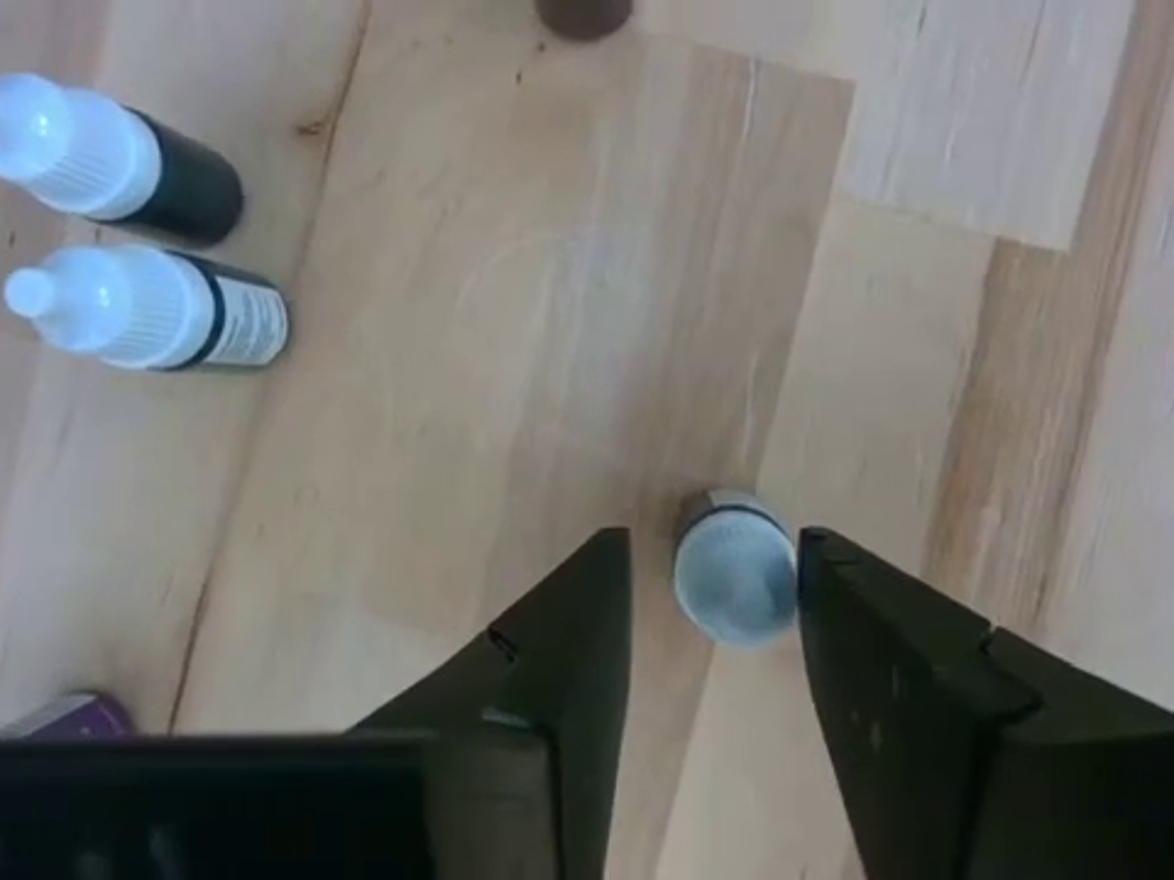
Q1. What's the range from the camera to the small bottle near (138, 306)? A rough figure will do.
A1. Somewhere near 4 in.

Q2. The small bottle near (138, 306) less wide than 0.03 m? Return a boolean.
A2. true

